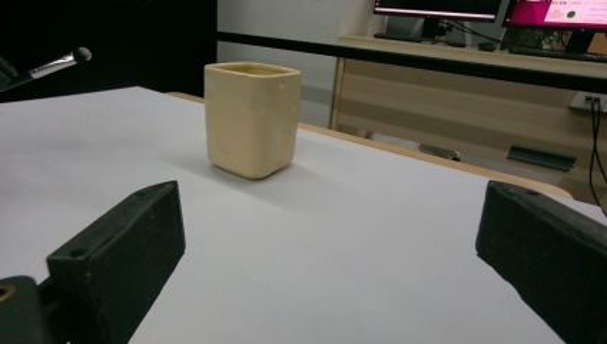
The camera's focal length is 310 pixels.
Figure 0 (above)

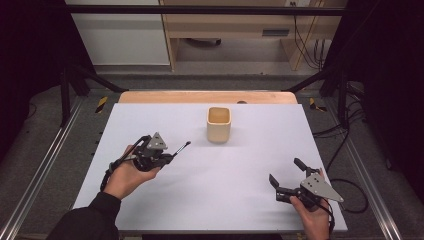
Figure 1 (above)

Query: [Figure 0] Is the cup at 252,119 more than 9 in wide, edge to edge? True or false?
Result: False.
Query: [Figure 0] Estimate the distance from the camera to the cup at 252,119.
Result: The cup at 252,119 appears at a camera distance of 11.7 in.
